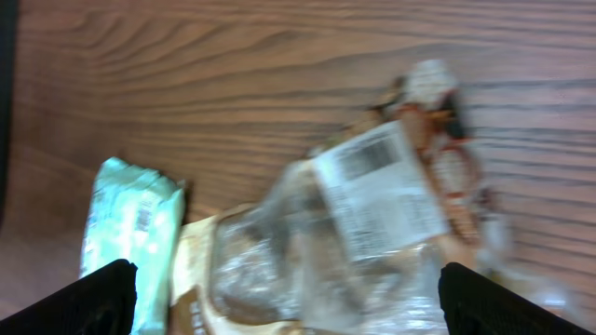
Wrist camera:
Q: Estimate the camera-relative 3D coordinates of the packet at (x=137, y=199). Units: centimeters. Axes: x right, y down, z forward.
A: (-10.4, 2.2, 19.8)
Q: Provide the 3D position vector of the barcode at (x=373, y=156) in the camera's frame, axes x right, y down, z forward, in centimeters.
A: (3.3, -0.4, 12.7)
